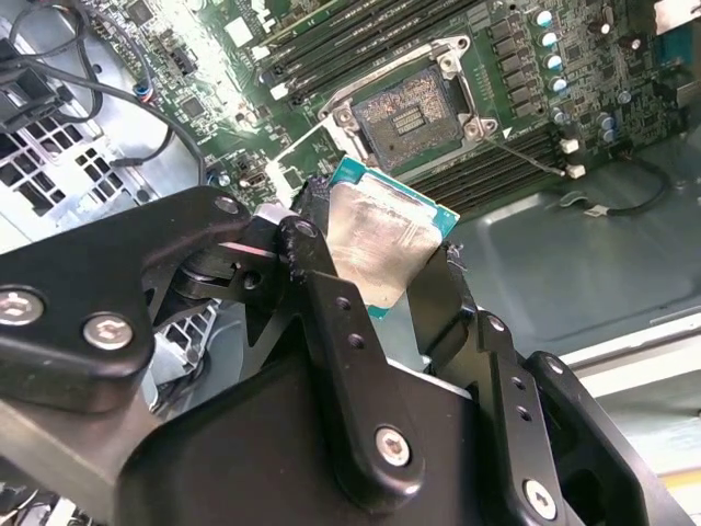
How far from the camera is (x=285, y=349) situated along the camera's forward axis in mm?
93

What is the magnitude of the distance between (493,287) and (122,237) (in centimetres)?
23.2

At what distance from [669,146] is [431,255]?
9.23 inches

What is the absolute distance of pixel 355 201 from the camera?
14.0cm

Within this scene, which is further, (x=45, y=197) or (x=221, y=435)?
(x=45, y=197)

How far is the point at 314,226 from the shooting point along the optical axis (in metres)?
0.12

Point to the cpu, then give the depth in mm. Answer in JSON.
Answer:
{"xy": [378, 242], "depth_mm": 147}

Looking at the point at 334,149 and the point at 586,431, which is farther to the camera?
the point at 334,149

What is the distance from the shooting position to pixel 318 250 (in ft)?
0.35

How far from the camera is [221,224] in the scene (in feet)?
0.32

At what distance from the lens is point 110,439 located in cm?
5.7

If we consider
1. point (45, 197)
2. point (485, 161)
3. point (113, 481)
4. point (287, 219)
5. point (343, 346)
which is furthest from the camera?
point (485, 161)

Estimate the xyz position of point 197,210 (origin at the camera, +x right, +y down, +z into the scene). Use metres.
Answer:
(-0.033, -0.011, 0.096)

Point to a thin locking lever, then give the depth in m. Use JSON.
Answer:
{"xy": [533, 161], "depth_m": 0.298}

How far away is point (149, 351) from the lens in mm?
63

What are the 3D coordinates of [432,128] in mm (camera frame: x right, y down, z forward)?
(55, -86, 284)

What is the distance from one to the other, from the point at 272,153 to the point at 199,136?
1.96 inches

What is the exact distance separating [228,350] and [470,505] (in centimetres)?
31.5

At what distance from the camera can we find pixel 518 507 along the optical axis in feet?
0.21
